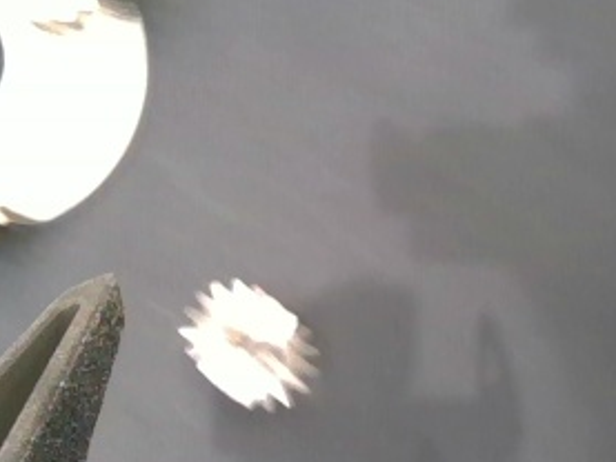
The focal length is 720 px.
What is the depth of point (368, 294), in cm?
31.3
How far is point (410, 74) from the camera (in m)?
0.307
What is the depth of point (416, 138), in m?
0.308
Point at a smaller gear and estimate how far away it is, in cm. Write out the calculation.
Pixel: (252, 349)
Edges: (200, 305), (305, 392)
Size in pixels = √((305 - 200)² + (392 - 305)²) = 136 px
Physical size ≈ 6.0 cm
Depth = focal length · physical size / size in pixels = 720 · 6.0 / 136 = 31.8 cm
